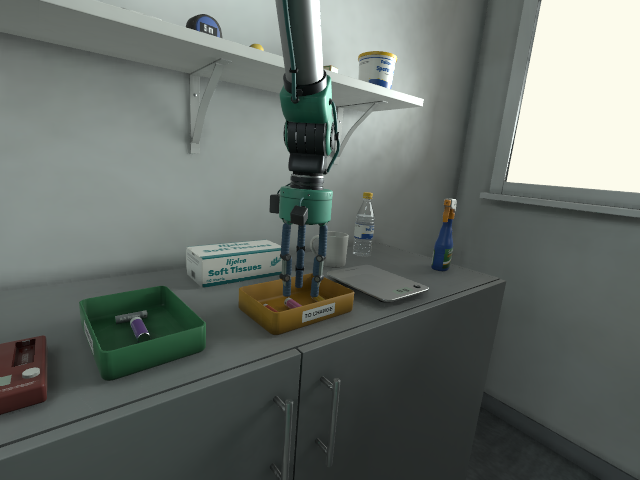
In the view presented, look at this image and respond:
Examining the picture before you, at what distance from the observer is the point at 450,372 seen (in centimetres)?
89.5

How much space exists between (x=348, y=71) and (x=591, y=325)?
132.1cm

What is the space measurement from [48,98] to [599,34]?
1.70 meters

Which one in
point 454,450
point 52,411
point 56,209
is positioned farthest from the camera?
point 454,450

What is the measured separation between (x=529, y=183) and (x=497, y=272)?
16.57 inches

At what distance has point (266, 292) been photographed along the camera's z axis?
71.1 centimetres

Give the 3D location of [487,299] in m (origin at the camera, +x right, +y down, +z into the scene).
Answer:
(0.473, 0.168, 0.940)

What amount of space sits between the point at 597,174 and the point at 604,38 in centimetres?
47.7

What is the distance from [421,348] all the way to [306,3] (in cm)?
69.9

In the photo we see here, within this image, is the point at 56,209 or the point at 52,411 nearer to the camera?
the point at 52,411

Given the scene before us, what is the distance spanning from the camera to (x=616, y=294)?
1.23m

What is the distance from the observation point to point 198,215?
2.956 ft

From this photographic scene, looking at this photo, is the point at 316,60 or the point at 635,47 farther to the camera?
the point at 635,47

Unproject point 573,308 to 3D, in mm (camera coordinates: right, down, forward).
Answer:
(1014, 274, 1333)

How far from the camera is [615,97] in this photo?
117.5 cm

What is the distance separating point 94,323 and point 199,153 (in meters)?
0.47

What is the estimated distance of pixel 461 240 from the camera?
1.68 meters

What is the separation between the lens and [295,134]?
1.892 ft

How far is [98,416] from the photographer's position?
380 mm

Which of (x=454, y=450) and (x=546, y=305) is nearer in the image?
(x=454, y=450)

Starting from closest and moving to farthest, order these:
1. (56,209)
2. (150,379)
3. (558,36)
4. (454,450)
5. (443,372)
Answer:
(150,379) < (56,209) < (443,372) < (454,450) < (558,36)

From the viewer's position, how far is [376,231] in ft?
4.48

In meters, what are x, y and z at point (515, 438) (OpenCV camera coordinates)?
(0.865, 0.878, 1.473)
